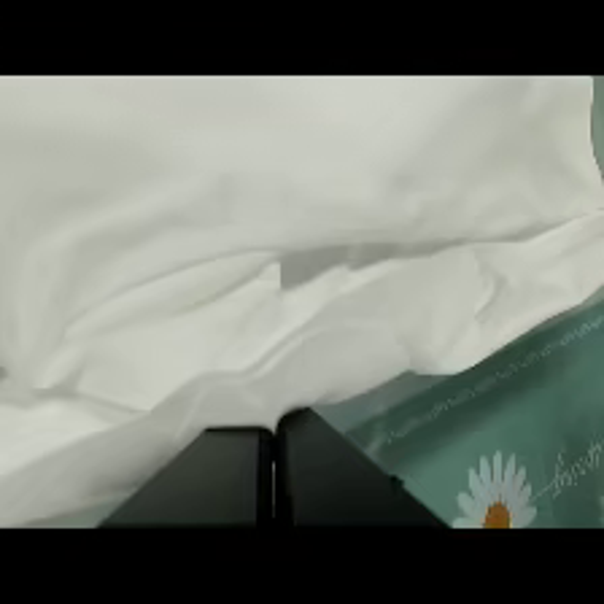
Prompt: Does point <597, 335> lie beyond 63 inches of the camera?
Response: Nope.

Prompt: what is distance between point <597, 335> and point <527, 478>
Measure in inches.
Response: 7.3 inches.

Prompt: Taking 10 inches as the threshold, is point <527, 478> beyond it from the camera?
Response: Yep.

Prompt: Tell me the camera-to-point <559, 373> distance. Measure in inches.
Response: 23.6 inches.

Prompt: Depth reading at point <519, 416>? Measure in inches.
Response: 21.8 inches.

